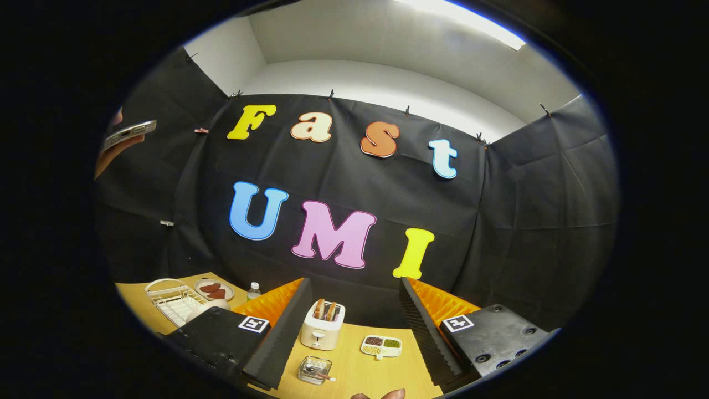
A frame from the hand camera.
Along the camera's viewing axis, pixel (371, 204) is 856 millimetres out.
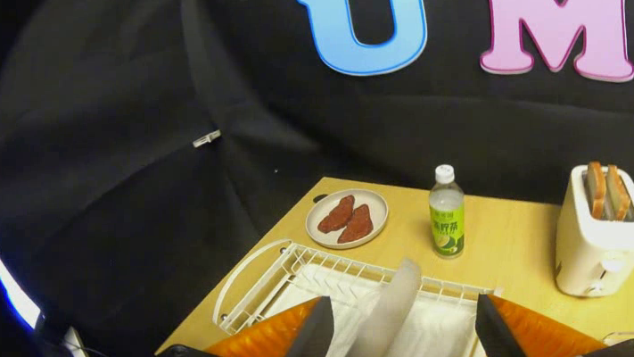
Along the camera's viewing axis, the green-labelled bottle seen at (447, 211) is 430 millimetres out.
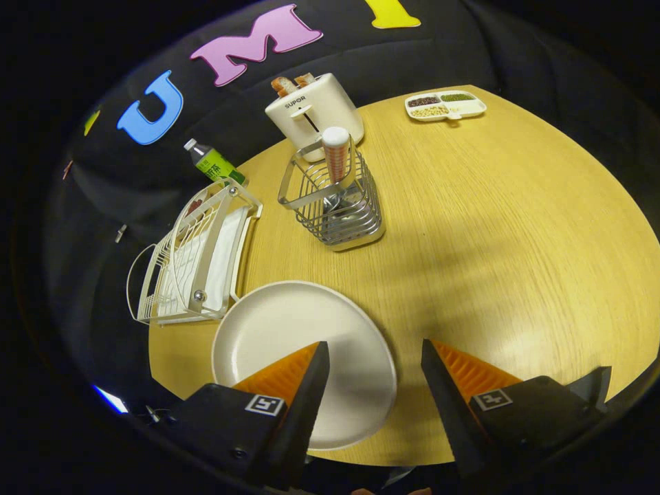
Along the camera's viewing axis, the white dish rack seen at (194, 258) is 449 millimetres out.
